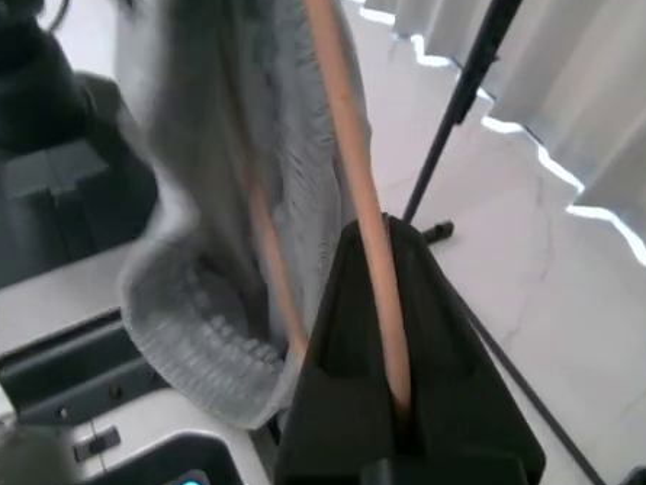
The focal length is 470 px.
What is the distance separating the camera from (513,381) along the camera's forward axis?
1083mm

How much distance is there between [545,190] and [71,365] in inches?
57.53

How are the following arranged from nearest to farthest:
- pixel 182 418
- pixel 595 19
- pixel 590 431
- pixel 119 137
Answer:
pixel 182 418, pixel 119 137, pixel 590 431, pixel 595 19

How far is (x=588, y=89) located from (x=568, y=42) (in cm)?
15.0

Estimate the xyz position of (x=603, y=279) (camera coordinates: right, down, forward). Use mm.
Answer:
(796, 106, 1294)

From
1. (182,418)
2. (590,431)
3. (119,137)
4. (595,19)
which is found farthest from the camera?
(595,19)

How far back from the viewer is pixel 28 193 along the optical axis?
0.380 metres

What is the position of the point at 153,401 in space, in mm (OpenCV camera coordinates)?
(-113, 106, 312)

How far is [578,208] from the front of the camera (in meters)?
1.426

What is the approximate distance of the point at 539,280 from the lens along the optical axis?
1.266 meters

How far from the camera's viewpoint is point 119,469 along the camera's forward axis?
290 millimetres

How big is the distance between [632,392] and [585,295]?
0.883 feet

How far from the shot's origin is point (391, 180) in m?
1.405

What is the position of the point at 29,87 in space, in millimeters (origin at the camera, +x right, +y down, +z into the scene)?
(-227, -120, 365)

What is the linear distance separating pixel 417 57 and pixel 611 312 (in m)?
1.119

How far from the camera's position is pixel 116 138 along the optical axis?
422mm

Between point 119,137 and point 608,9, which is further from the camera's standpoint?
point 608,9

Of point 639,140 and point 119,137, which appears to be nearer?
point 119,137

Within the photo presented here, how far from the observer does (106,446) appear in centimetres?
29.6

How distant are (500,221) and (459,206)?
127 mm

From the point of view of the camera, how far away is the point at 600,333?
1.193m

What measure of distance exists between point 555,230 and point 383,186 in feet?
1.743

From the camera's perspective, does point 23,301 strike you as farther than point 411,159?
No
